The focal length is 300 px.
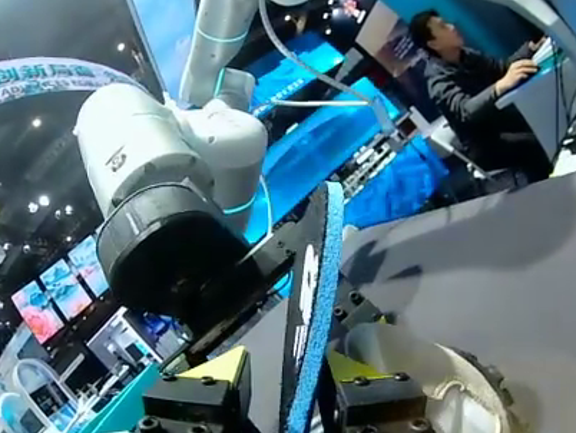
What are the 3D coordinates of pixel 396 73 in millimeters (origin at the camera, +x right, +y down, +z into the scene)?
(1720, -2346, 4325)

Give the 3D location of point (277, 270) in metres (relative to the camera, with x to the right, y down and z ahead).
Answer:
(-0.006, 0.030, 0.171)

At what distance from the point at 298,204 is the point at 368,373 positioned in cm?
239.7

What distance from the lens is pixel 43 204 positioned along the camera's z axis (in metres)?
4.43

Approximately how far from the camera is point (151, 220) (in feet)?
0.42

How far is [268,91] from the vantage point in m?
2.46

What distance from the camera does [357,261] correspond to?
24.56 inches

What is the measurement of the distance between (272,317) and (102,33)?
4984 mm

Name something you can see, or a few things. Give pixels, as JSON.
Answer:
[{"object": "insole", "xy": [311, 270]}]

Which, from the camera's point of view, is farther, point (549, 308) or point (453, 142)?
point (453, 142)

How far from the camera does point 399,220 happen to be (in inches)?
24.85

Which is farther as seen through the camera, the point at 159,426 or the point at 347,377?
the point at 347,377

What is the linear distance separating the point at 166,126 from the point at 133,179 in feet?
0.21

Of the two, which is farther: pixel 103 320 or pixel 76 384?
pixel 103 320

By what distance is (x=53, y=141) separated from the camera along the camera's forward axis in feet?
12.35

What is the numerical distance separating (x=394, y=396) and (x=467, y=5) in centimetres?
200.4

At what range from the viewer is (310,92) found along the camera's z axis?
259.1 cm

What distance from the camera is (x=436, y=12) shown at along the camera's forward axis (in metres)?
1.07
